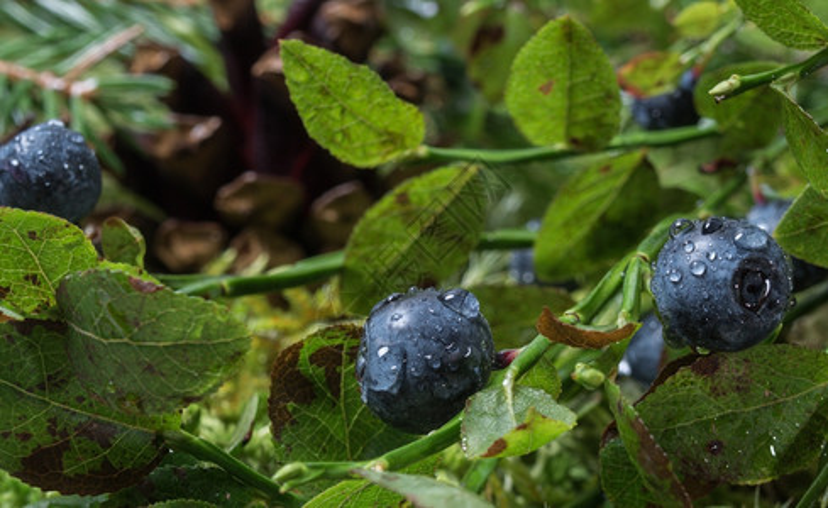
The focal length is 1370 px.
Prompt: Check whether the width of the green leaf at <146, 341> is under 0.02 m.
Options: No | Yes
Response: Yes

